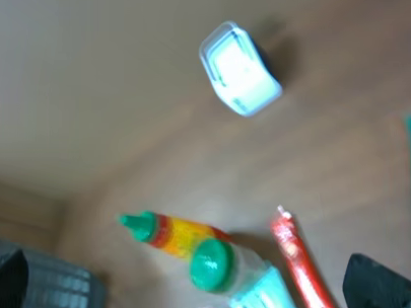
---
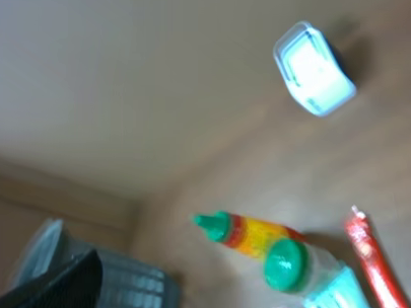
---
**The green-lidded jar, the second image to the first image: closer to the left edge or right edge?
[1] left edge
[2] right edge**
[1] left edge

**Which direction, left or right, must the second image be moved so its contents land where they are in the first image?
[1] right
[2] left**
[2] left

